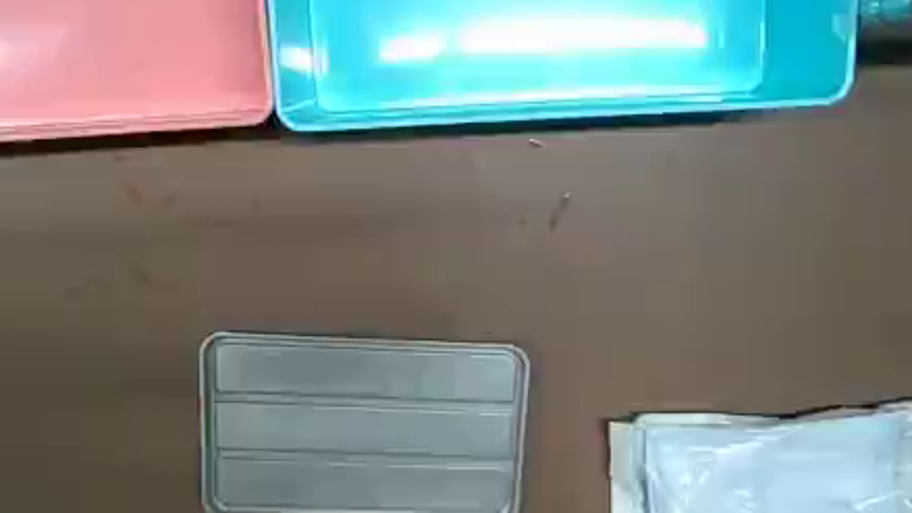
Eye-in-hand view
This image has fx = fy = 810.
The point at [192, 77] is 0 millimeters above the table.
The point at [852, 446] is 22 millimeters above the table.
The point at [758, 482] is 24 millimeters above the table.
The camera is 562 millimeters above the table.
